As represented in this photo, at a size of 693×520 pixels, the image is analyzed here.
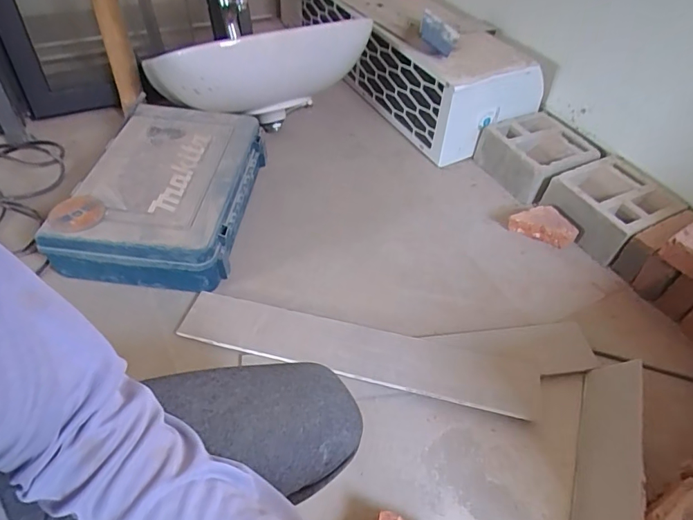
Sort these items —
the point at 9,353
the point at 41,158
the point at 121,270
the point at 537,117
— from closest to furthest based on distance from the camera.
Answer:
the point at 9,353
the point at 121,270
the point at 41,158
the point at 537,117

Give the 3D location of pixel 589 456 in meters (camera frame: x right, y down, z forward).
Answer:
(0.358, 0.288, 0.673)

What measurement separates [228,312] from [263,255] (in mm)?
177

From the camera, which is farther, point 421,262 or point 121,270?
point 421,262

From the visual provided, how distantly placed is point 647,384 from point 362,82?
37.24 inches

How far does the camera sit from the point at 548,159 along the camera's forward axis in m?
1.095

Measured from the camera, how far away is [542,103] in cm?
121.6

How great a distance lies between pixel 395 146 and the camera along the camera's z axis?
116.0 centimetres

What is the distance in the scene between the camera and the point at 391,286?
2.834 feet

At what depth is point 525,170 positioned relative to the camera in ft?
3.453

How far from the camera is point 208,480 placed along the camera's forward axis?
338 millimetres

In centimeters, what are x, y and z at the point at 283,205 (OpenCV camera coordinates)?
(-14.0, -12.2, 101.4)

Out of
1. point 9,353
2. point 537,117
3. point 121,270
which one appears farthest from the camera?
point 537,117

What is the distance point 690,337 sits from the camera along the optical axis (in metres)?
0.853

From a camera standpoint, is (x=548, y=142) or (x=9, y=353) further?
(x=548, y=142)

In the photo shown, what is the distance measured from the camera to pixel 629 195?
96.8 centimetres

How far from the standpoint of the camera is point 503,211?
3.392 ft

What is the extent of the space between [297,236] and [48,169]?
22.16 inches

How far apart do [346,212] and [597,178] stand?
0.567 metres

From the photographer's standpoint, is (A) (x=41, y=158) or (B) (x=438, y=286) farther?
(A) (x=41, y=158)

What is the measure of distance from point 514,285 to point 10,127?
1.115m

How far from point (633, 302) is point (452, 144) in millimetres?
541

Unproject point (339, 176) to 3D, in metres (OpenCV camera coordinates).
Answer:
(-0.018, -0.207, 1.135)
